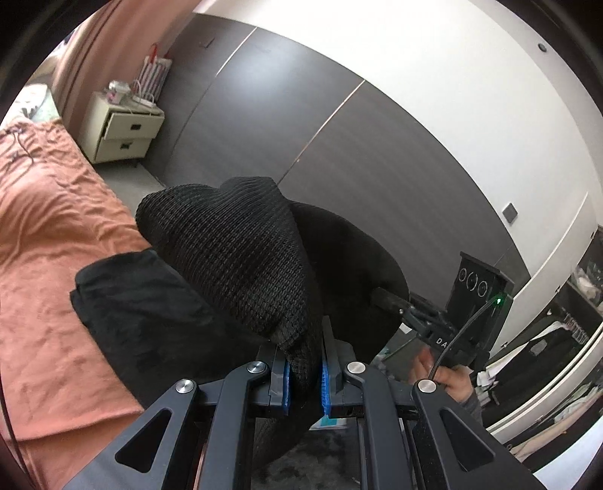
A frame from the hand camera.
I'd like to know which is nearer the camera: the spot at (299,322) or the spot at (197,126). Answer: The spot at (299,322)
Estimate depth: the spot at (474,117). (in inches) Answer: Around 28.0 in
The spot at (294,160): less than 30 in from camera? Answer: No
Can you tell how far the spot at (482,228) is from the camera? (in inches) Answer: Around 35.3 in
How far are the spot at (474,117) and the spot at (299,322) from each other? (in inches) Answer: Around 48.6 in
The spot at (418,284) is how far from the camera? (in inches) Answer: Around 42.5 in
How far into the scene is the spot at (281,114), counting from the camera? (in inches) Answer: Around 36.7 in
